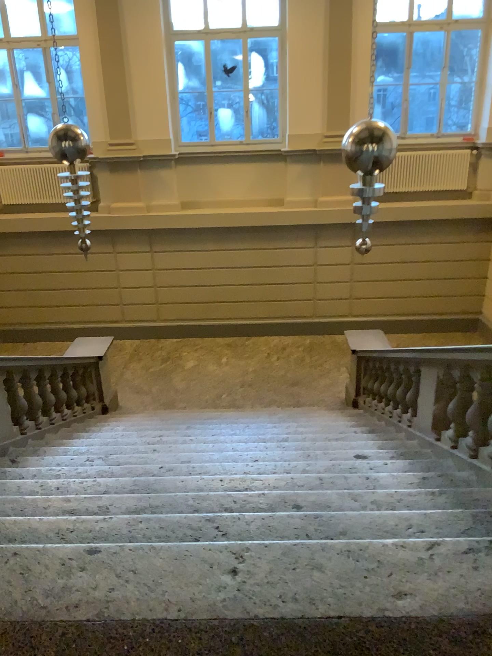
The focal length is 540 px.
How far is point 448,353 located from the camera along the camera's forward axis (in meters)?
3.49

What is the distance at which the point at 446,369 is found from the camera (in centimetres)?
375

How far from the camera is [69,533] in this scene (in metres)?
2.29

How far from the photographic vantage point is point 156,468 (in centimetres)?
348

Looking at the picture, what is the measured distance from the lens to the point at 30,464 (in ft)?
12.0

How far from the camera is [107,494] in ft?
9.39

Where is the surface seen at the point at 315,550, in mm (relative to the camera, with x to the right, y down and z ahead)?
(266, 871, 2055)

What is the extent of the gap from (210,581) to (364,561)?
563mm

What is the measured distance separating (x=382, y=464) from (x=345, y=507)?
0.94 m

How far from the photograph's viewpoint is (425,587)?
1854mm

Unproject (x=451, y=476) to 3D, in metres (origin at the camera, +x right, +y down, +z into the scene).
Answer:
(1.14, 0.86, 3.00)

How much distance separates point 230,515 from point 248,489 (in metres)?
0.45

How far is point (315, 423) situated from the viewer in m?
4.99

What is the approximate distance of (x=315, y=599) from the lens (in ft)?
5.96

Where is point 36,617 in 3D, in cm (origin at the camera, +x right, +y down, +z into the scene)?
(-68, 97, 178)

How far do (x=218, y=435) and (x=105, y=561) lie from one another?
8.80ft
